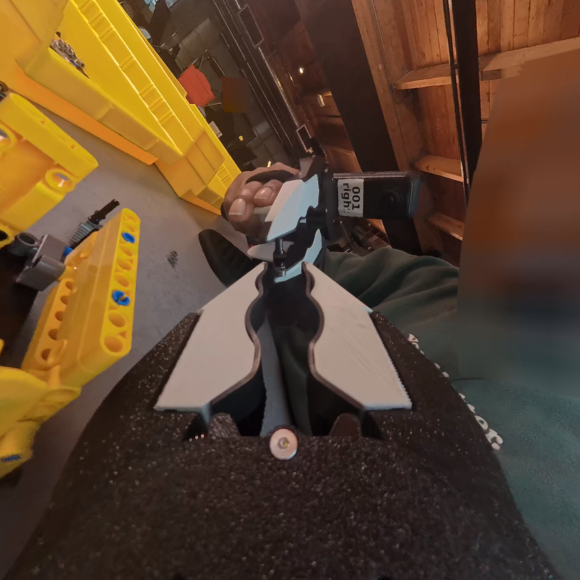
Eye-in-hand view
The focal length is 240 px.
viewer distance to the yellow beam model near <91, 301>:
7.3 cm
the grey worktop near <163, 219> z distance from camera:
30.6 cm
the yellow bin near <131, 94> depth:
36.2 cm
farther of the spot at pixel <26, 146> and the spot at pixel <409, 242>:
The spot at pixel <409, 242>
deeper of the spot at pixel <410, 22> and the spot at pixel <165, 95>:
The spot at pixel <410, 22>
the spot at pixel <529, 547> depth estimate:
4.2 cm
line length the yellow bin near <131, 94> to the spot at pixel <26, 146>:
40.4 cm
